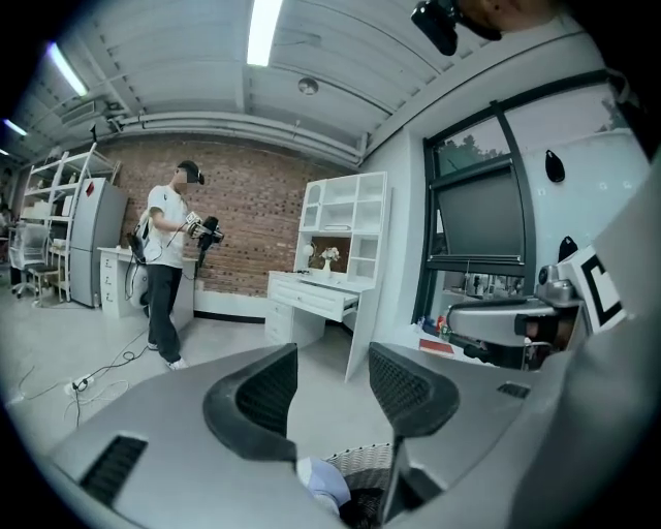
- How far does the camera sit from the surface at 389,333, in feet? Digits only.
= 4.4
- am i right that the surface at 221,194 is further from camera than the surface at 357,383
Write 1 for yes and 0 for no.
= 1
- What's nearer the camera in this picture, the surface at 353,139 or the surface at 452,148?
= surface at 452,148
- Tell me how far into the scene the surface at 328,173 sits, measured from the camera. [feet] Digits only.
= 7.1
